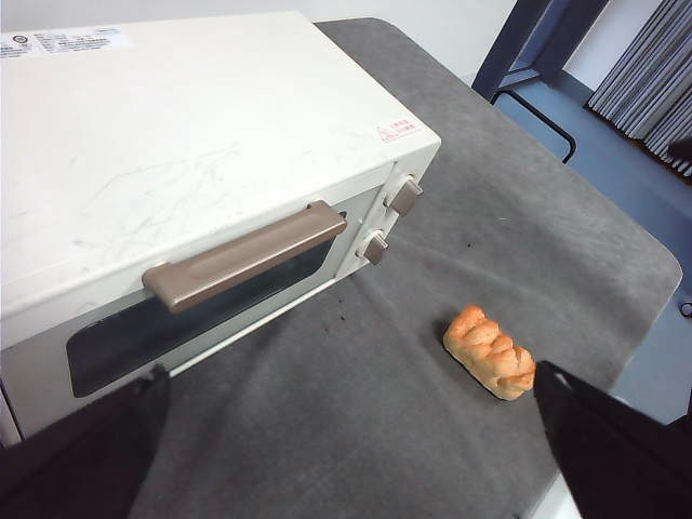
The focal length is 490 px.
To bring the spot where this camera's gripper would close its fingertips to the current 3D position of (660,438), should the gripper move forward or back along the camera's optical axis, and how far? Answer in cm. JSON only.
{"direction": "back", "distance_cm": 4.2}

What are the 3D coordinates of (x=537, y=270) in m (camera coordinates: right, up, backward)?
(0.260, -0.015, -0.698)

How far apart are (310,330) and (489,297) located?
0.827 ft

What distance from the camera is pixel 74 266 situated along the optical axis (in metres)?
0.237

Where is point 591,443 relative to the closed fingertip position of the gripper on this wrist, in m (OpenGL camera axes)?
(0.044, -0.005, 0.029)

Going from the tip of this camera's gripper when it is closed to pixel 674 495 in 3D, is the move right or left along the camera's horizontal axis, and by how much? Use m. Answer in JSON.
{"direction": "right", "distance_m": 0.047}

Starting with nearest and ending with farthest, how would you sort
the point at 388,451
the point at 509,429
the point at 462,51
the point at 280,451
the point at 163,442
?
the point at 163,442
the point at 280,451
the point at 388,451
the point at 509,429
the point at 462,51

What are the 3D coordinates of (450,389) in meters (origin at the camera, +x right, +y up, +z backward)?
(0.101, -0.137, -0.517)

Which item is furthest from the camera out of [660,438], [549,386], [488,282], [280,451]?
[488,282]

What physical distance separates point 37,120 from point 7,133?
0.019 meters

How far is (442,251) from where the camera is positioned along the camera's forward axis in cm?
65.4

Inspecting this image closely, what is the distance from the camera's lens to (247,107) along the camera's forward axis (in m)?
0.362

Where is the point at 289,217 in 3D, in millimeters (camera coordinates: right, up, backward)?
(-43, 28, -323)

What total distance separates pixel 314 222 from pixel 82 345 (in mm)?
154

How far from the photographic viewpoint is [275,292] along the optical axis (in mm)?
432

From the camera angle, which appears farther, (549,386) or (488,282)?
(488,282)

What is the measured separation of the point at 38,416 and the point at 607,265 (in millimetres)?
752

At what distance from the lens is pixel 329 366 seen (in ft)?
1.585

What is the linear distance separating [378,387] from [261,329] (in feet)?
0.427

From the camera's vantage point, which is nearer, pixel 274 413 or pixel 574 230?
pixel 274 413

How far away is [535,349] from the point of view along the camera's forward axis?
0.598 meters

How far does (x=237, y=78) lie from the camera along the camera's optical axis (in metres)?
0.381

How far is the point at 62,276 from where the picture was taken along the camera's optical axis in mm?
233

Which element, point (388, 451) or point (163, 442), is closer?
point (163, 442)

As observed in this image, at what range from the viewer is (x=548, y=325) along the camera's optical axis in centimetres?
63.2

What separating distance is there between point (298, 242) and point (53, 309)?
0.136 metres

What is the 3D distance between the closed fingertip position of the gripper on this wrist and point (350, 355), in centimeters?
38.4
